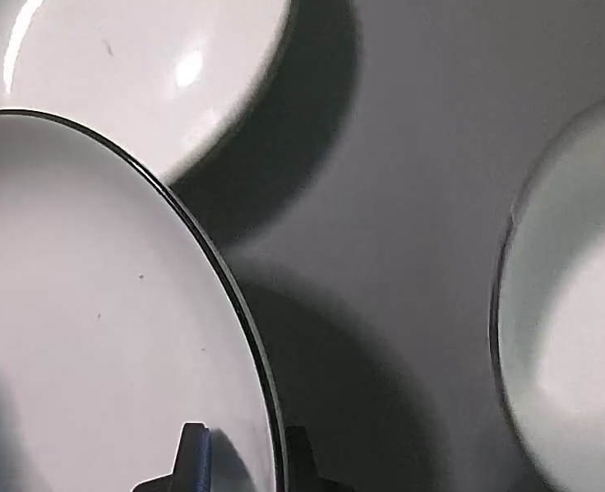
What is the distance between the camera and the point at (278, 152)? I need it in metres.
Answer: 0.168 metres
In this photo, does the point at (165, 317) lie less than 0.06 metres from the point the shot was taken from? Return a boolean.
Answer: false
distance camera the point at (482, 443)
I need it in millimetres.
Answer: 149 millimetres
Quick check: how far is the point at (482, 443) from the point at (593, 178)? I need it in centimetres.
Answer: 9.3 centimetres
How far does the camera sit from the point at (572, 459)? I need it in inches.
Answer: 5.2 inches
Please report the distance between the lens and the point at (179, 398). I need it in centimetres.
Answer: 11.4 centimetres
